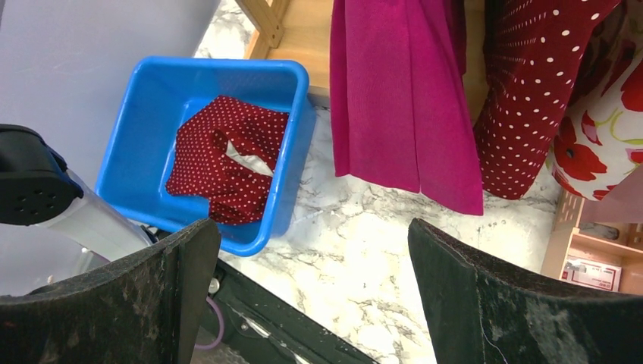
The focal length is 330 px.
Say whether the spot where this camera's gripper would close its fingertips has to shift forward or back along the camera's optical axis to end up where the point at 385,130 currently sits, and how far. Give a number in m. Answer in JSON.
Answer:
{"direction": "forward", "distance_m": 0.121}

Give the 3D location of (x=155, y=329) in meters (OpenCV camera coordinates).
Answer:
(-0.049, 0.042, 0.094)

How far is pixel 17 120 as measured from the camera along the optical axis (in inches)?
22.44

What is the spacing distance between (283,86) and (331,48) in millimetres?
329

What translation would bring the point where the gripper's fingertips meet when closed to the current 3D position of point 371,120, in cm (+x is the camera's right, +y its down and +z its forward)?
(4.4, -7.1, 12.1)

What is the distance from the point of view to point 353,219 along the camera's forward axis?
0.560 meters

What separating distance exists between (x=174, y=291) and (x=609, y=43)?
310 millimetres

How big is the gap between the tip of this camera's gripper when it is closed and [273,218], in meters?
0.333

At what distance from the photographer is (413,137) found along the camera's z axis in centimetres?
26.4

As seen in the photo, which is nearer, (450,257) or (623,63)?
(450,257)

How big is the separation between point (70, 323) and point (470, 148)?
268 millimetres

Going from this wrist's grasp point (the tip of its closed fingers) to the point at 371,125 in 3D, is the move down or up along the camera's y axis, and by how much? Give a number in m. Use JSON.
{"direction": "up", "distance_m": 0.068}

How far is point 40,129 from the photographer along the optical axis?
1.979 ft

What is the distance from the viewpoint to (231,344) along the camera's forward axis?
0.592m

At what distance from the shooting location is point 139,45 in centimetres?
70.2

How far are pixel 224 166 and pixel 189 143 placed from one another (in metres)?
0.169

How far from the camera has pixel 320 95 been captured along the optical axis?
0.573 m

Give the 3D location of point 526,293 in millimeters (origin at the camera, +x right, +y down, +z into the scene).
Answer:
(40, 21, 64)

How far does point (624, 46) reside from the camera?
21.4 centimetres

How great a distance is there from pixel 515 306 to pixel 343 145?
26.7cm

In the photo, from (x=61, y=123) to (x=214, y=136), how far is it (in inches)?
13.76

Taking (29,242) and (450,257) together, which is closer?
(450,257)

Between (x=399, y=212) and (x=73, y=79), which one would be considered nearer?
(x=399, y=212)

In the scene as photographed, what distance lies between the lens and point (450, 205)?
0.992 ft

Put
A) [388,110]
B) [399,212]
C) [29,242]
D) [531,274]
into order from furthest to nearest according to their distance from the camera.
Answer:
[29,242], [399,212], [388,110], [531,274]

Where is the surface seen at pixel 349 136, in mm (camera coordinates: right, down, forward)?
(25, -45, 308)

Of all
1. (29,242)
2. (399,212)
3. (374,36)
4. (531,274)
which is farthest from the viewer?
(29,242)
